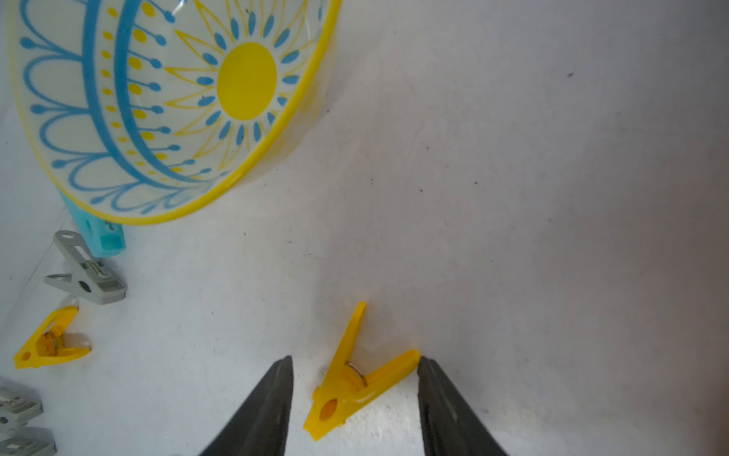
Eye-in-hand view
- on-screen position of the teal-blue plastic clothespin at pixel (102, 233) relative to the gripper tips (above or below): above
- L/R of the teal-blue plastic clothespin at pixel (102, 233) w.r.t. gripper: left
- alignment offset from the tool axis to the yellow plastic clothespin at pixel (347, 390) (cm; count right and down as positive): -0.4, +1.4
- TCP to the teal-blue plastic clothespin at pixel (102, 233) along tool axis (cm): 6.6
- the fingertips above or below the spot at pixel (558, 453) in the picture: above
